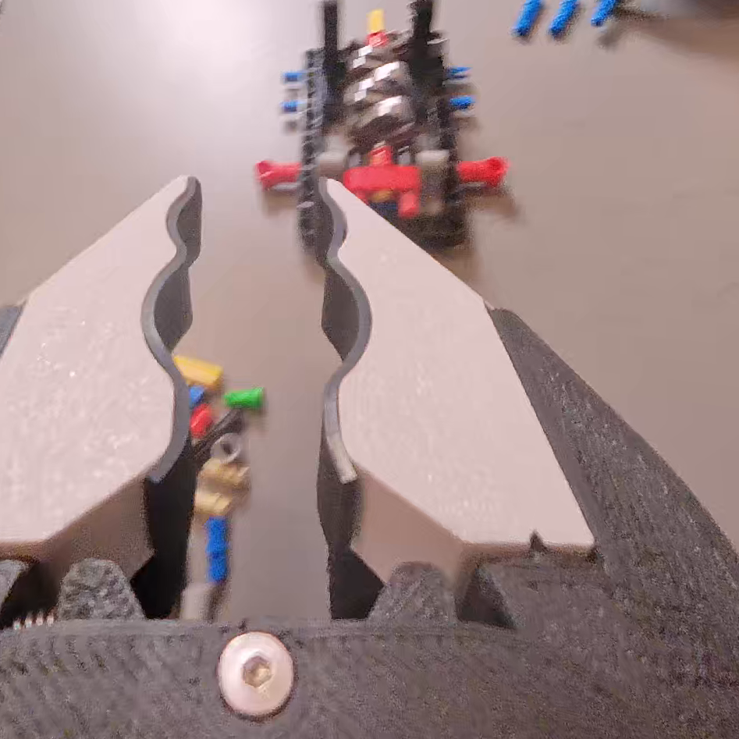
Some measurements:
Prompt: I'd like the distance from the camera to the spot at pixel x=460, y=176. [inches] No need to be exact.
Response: 9 in

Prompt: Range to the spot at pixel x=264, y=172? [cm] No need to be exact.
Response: 21 cm

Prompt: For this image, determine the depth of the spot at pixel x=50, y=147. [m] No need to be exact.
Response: 0.22 m

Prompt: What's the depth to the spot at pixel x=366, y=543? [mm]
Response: 80 mm

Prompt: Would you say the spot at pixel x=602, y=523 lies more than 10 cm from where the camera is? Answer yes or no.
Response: no

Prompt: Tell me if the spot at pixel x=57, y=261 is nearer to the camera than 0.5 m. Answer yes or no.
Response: yes

